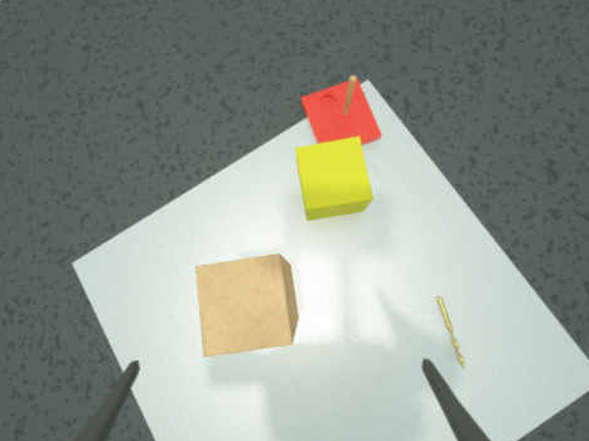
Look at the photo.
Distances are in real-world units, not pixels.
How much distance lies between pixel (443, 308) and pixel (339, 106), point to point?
Around 204 mm.
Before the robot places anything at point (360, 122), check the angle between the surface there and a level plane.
Around 0 deg.
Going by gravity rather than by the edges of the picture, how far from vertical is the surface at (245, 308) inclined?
Around 90 deg.
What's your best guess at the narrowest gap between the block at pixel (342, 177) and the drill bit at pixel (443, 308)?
Around 96 mm.
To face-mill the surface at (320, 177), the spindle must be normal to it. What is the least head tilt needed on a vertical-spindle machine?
Around 0 deg.
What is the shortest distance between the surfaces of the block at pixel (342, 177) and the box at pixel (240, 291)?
Around 43 mm.
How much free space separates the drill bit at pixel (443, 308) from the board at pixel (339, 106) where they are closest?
Around 152 mm.
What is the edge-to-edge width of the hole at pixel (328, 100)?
Around 14 mm.
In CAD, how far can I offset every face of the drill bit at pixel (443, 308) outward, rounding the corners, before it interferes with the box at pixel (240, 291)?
Around 120 mm.
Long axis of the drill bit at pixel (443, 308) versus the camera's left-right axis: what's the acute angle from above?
Around 75 deg.
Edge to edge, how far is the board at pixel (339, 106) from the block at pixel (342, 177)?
Around 4 mm.
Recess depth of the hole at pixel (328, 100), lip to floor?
Around 4 mm.
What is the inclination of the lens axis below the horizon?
Around 80 deg.
